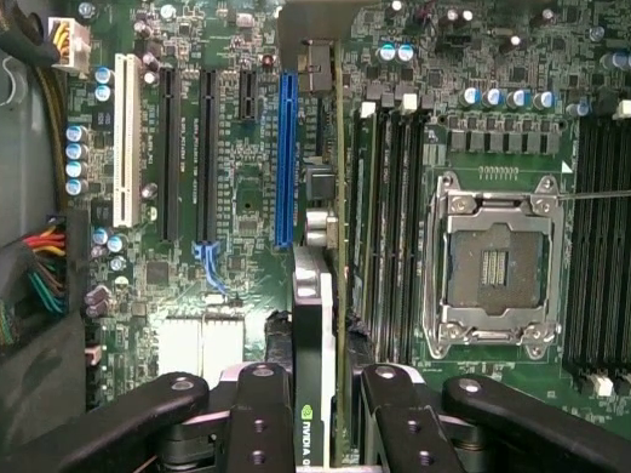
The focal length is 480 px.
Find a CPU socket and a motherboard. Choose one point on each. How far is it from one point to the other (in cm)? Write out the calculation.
CPU socket: at (493, 248), depth ≈ 25.8 cm
Motherboard: at (491, 106), depth ≈ 25.0 cm
Offset across the image ≈ 7.6 cm
Depth offset = 25.8 - 25.0 = 0.8 cm
Distance = sqrt(offset across the image^2 + depth offset^2) = sqrt(7.6^2 + 0.8^2) = 7.6 cm
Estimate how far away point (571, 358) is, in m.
0.263
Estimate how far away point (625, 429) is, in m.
0.271
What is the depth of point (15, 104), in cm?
21.2
